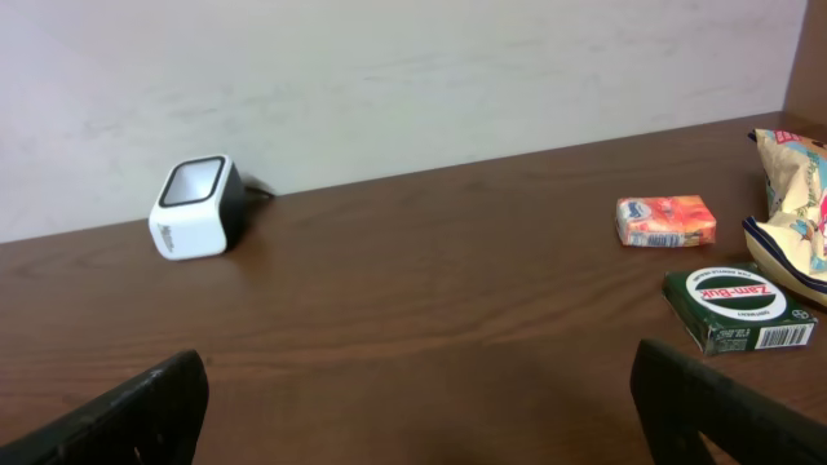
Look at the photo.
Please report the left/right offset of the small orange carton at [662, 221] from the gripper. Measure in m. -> Around 0.23 metres right.
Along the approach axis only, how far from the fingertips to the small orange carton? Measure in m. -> Something like 0.29 metres.
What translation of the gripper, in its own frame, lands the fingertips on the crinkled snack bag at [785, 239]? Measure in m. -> In gripper coordinates, the offset from the fingertips to the crinkled snack bag at [785, 239] is 0.26 metres right, 0.06 metres down and 0.19 metres forward.
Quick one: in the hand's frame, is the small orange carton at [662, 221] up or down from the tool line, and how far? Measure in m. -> The up/down move of the end effector in its own frame that lines it up with the small orange carton at [662, 221] is 0.08 metres down.
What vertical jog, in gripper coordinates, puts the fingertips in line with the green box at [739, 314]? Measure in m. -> The TCP, moving up or down in the gripper's own frame to center on the green box at [739, 314], needs to go 0.10 metres down.
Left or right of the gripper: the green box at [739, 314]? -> Right, I think.
